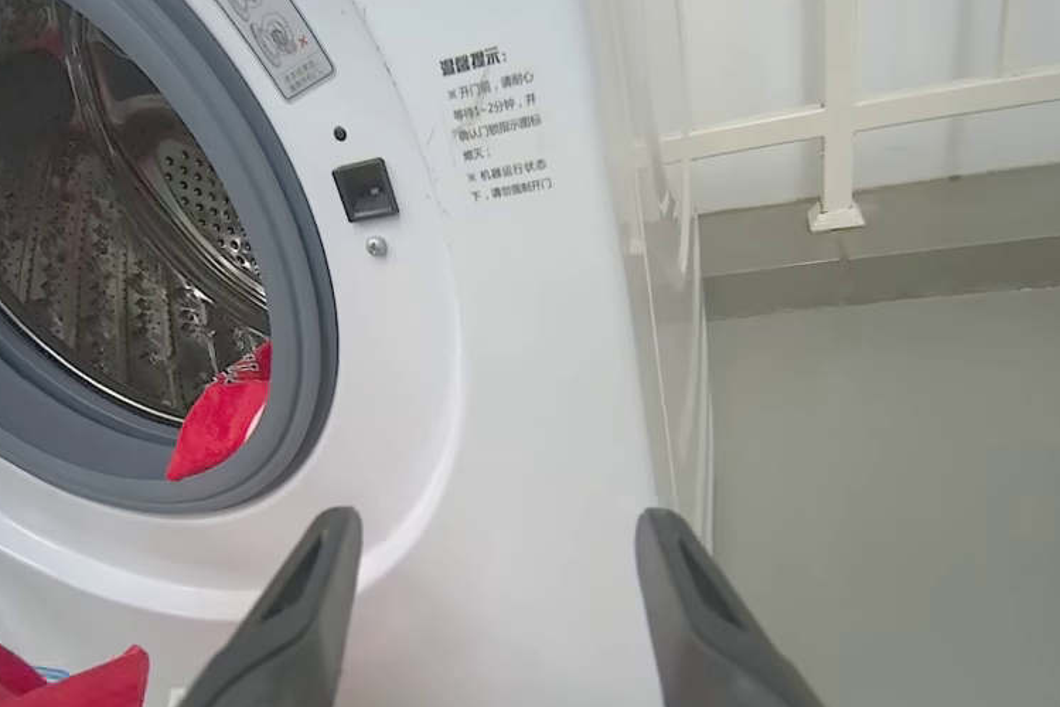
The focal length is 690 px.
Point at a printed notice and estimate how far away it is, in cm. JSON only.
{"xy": [493, 99], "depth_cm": 21.1}
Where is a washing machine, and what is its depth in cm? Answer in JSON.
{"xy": [14, 156], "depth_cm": 52.9}
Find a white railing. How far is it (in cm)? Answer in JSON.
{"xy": [732, 135], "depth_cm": 86.4}
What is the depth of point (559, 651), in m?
0.365
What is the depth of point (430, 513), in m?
0.328
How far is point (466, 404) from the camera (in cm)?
28.4
